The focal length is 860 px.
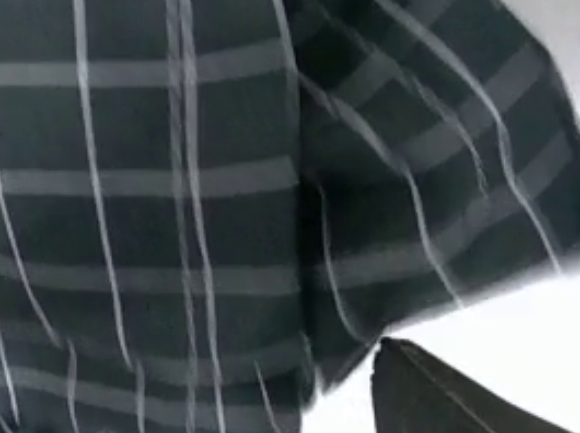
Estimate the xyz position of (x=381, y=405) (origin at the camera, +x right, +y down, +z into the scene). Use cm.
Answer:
(1.5, 3.1, 14.4)

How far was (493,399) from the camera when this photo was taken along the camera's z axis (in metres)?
0.113

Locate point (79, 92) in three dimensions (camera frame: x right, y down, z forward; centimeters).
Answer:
(-3.3, -1.9, 13.2)

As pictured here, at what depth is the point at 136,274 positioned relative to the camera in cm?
14.5

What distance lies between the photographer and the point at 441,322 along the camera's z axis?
0.693 feet

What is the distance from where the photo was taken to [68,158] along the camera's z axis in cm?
13.7

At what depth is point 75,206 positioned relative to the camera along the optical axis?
0.140 meters

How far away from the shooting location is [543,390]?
8.52 inches

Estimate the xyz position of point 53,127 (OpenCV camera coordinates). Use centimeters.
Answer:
(-3.8, -1.4, 13.5)

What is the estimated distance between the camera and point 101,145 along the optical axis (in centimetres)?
13.5

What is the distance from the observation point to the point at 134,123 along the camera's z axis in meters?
0.133

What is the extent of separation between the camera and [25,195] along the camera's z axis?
0.140m
